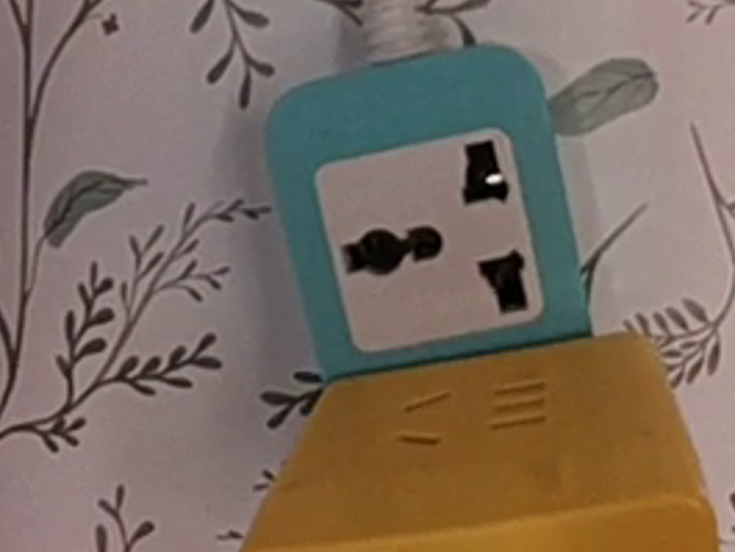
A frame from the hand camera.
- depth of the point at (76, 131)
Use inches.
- about 7.7 inches
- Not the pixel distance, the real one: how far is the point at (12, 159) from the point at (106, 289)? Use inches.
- about 1.4 inches
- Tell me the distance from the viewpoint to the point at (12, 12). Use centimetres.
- about 19.1 centimetres
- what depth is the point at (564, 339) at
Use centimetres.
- about 16.1 centimetres
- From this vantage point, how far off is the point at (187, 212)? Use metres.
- about 0.196 metres
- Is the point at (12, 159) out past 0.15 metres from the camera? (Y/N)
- Y
